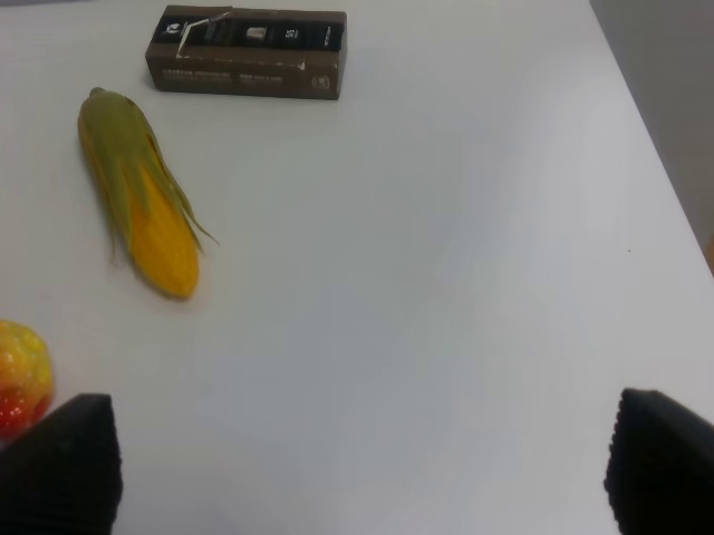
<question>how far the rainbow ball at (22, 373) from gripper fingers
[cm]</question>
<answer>26.8 centimeters</answer>
